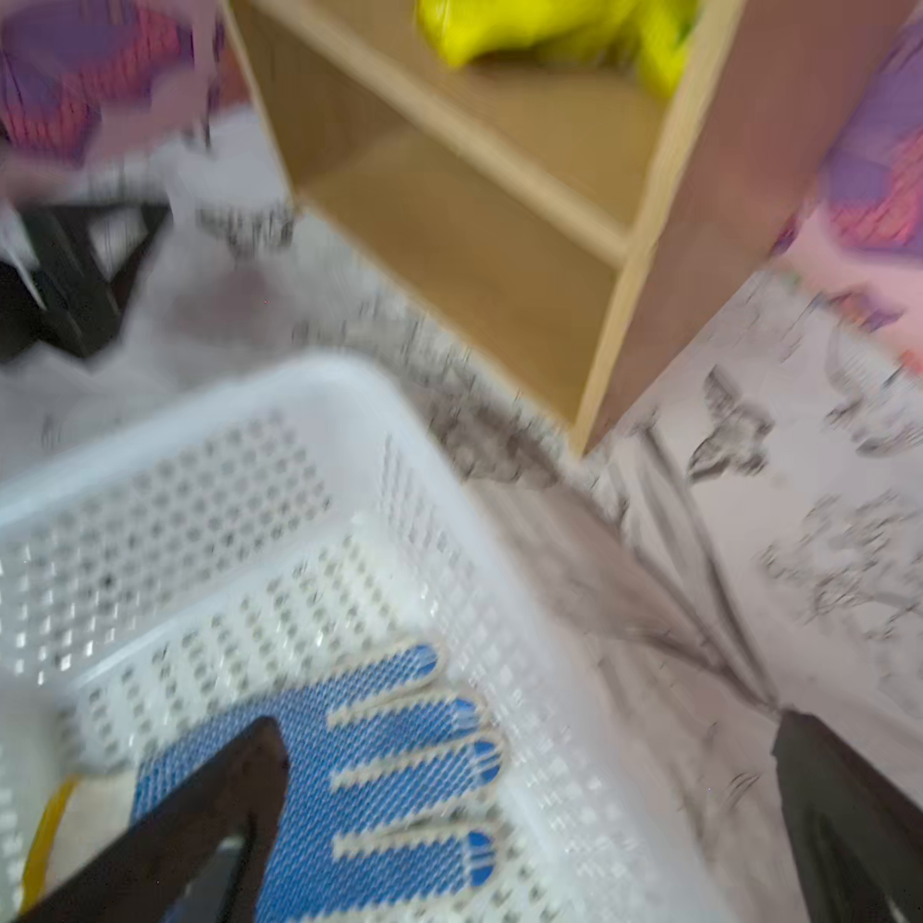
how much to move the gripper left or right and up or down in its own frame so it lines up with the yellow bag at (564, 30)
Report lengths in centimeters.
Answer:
1.1 cm to the right, 14.1 cm up.
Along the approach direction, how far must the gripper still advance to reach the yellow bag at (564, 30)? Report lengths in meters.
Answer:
Approximately 0.218 m.
